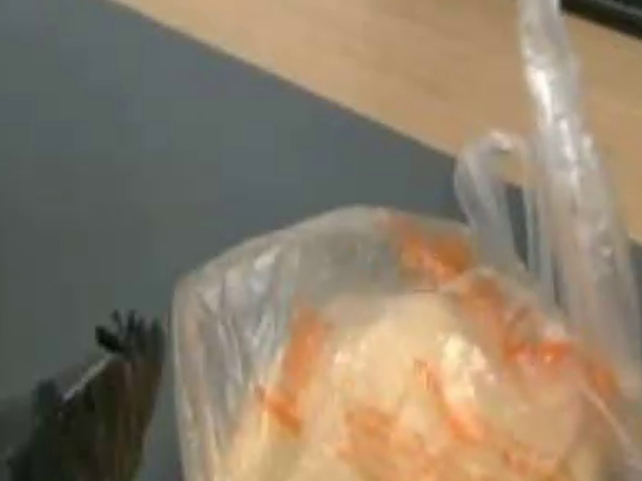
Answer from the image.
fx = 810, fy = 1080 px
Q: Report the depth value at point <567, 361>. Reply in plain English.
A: About 140 millimetres from the camera.
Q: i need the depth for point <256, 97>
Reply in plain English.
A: Around 312 millimetres.
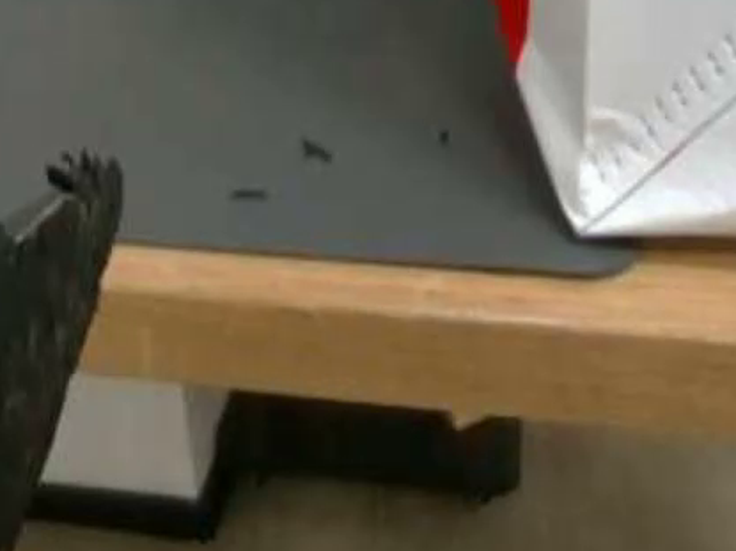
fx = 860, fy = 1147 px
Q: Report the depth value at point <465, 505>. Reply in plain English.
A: About 1328 millimetres from the camera.
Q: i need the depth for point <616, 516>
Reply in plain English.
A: Around 1294 millimetres.
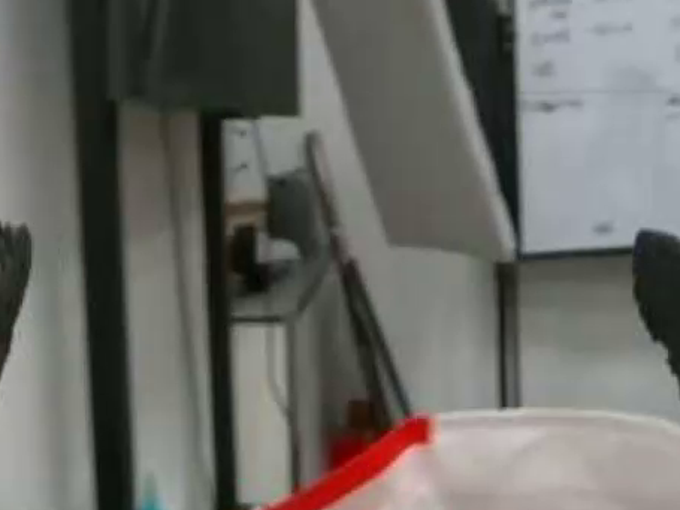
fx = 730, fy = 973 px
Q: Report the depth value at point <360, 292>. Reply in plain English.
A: About 2719 millimetres from the camera.
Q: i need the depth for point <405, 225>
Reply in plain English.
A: Around 1893 millimetres.
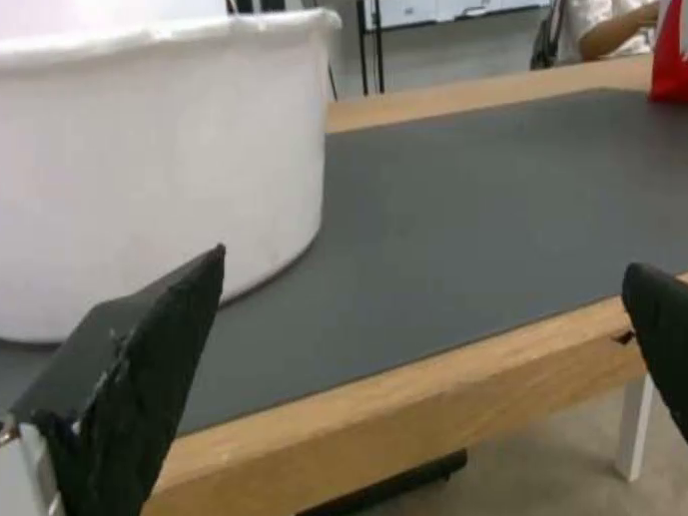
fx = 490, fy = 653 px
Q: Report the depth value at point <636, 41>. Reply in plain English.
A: About 1837 millimetres from the camera.
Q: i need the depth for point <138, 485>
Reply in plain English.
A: Around 90 millimetres.
